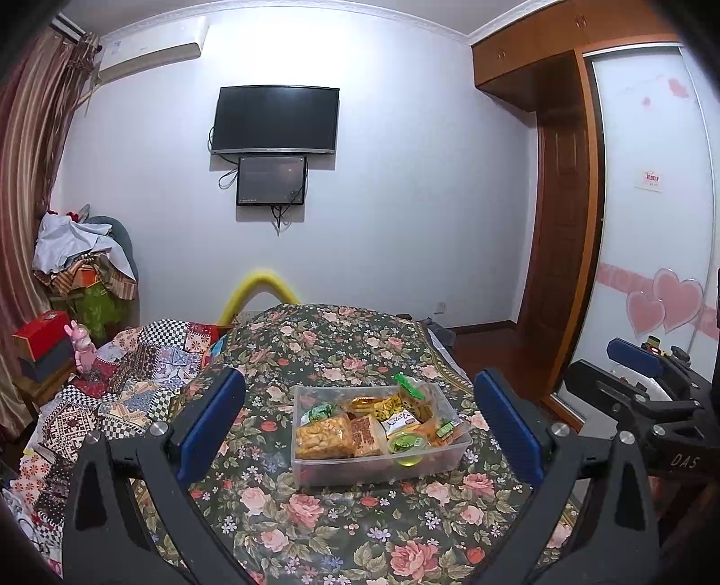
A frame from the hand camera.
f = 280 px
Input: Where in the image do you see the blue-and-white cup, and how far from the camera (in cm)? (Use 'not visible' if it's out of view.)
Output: not visible
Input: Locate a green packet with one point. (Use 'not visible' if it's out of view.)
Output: (410, 387)
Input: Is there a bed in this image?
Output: Yes.
